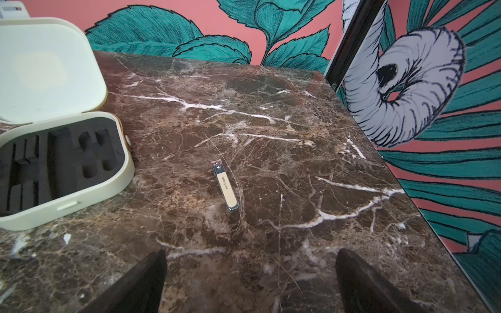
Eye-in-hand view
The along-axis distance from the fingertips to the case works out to 7.7 cm.
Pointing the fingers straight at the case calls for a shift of 16.7 cm to the left and 1.3 cm up.
